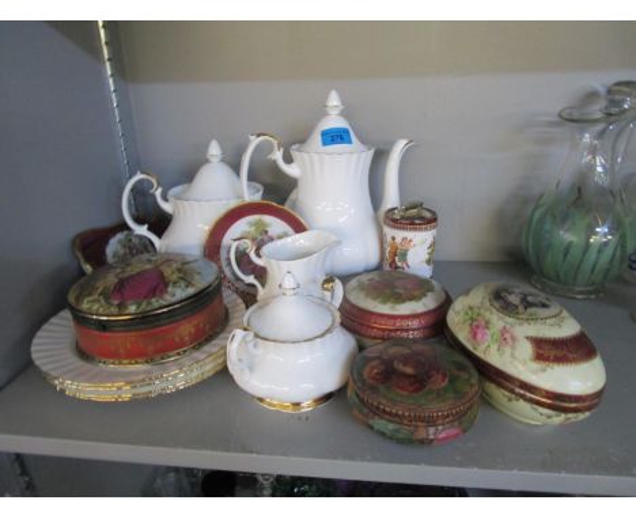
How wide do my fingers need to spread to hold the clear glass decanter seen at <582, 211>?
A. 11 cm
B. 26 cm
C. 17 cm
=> A
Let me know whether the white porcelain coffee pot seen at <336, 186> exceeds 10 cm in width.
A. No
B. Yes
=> B
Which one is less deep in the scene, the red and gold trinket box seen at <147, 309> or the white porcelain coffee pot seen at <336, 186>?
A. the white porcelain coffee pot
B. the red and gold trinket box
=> B
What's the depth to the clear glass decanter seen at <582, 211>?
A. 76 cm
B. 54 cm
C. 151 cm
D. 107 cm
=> A
